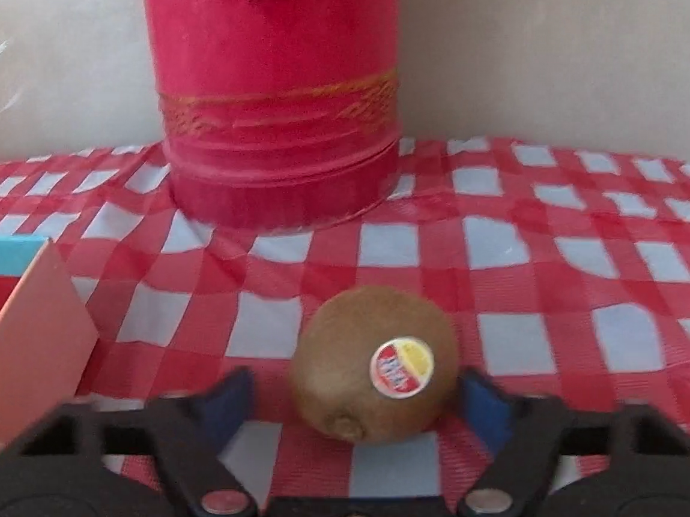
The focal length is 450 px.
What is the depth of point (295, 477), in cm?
13.6
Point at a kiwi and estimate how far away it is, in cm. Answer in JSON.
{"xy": [334, 393], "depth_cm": 12.7}
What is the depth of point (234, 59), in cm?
18.0
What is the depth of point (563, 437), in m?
0.075
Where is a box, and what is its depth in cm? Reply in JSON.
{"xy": [3, 309], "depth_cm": 11.0}
